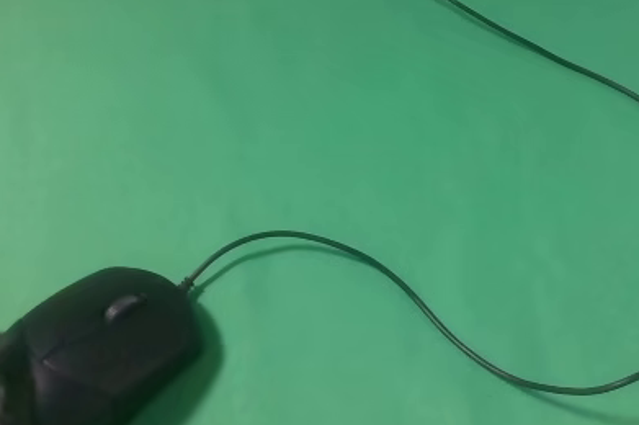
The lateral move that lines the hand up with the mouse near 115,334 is 11 cm to the left.
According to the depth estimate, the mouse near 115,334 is 39 cm from the camera.
